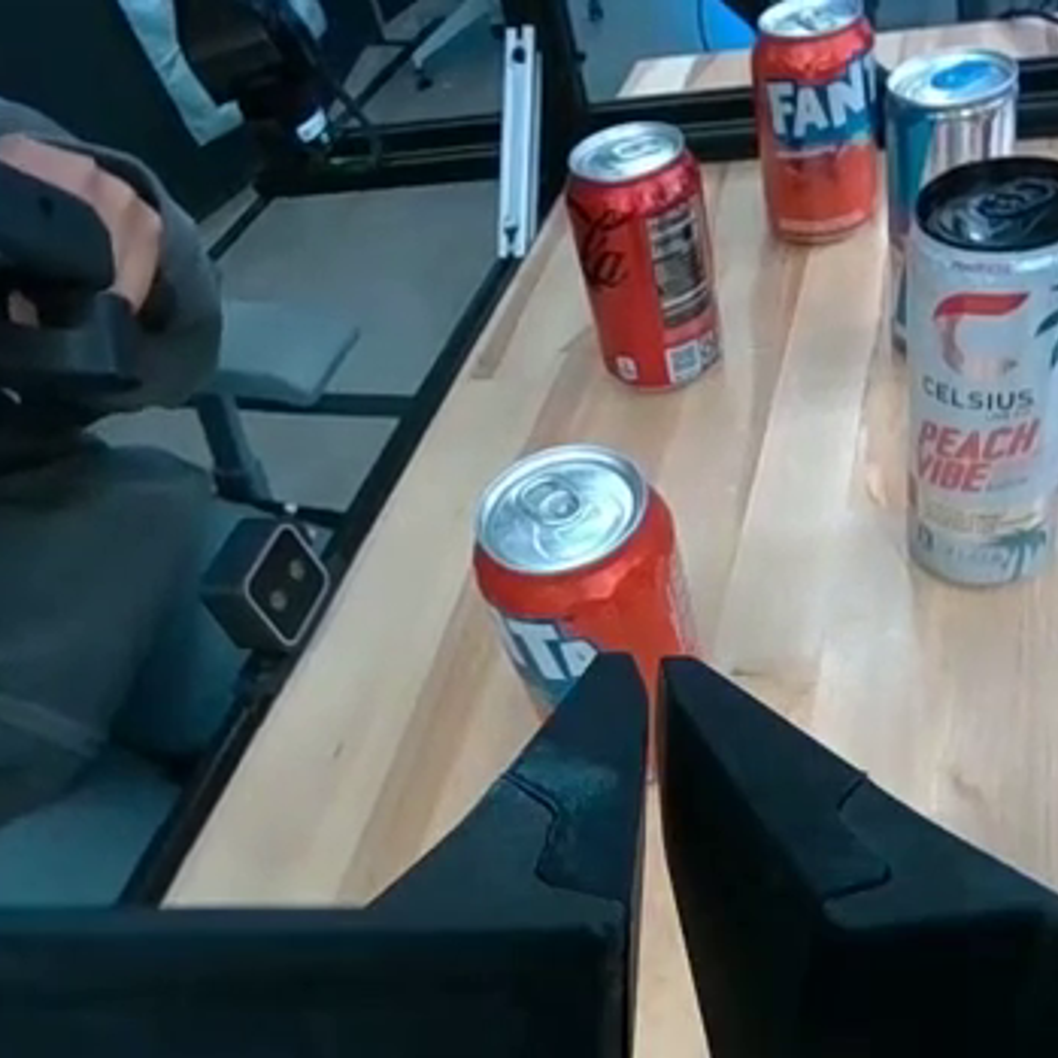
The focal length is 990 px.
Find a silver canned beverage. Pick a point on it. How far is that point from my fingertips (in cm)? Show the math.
Where the fingertips would meet: at (672, 707), depth ≈ 10.9 cm
Silver canned beverage: at (1007, 241), depth ≈ 29.4 cm
Forward = object depth - fingertip depth = 29.4 - 10.9 = 18.5 cm
Right of the fingertips ≈ 11.9 cm
Down from the fingertips ≈ -10.8 cm
Distance = √(forward² + right² + down²) = √(18.5² + 11.9² + (-10.8)²) = 24.5 cm
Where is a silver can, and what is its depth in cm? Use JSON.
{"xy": [953, 89], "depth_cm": 41.0}
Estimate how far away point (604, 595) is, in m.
0.29
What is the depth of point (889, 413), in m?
0.48
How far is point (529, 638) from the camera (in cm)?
30.8
